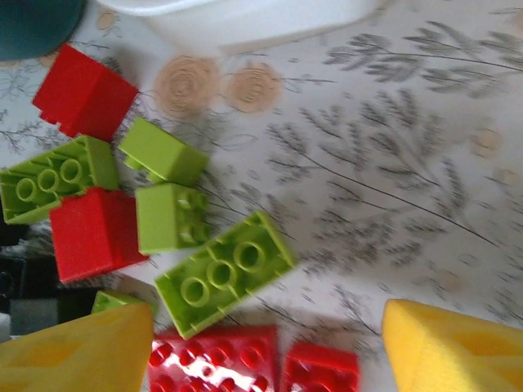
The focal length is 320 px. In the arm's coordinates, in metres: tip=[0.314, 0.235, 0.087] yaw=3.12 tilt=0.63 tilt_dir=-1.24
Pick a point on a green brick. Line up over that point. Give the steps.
Green brick: pixel (249, 256)
Going straight down, the gripper lands at: (300, 286)
Offset right in the picture ≈ -0.021 m
Offset up in the picture ≈ 0.016 m
Picture right, in the arm's axes = (cos(yaw), sin(yaw)) = (cos(3.12), sin(3.12)) = (-1.000, 0.022)
Picture up, in the arm's axes = (-sin(yaw), cos(yaw)) = (-0.022, -1.000)
Move = offset right * picture right + offset up * picture up = -0.021 * (-1.000, 0.022) + 0.016 * (-0.022, -1.000) = (0.021, -0.016) m
New position = tip + move = (0.314, 0.235) + (0.021, -0.016) = (0.335, 0.219) m
Length of the move = sqrt(0.021^2 + (-0.016)^2) = 0.026 m
Lined up before moving (within 0.02 m)? 0.026 >= 0.02, so no
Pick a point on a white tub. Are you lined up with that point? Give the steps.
White tub: pixel (207, 28)
Going straight down, the gripper lands at: (300, 286)
Offset right in the picture ≈ -0.031 m
Offset up in the picture ≈ 0.116 m
Picture right, in the arm's axes = (cos(yaw), sin(yaw)) = (cos(3.12), sin(3.12)) = (-1.000, 0.022)
Picture up, in the arm's axes = (-sin(yaw), cos(yaw)) = (-0.022, -1.000)
Move = offset right * picture right + offset up * picture up = -0.031 * (-1.000, 0.022) + 0.116 * (-0.022, -1.000) = (0.028, -0.117) m
New position = tip + move = (0.314, 0.235) + (0.028, -0.117) = (0.342, 0.118) m
Length of the move = sqrt(0.028^2 + (-0.117)^2) = 0.120 m
Lined up (within 0.02 m)? 0.120 >= 0.02, so no
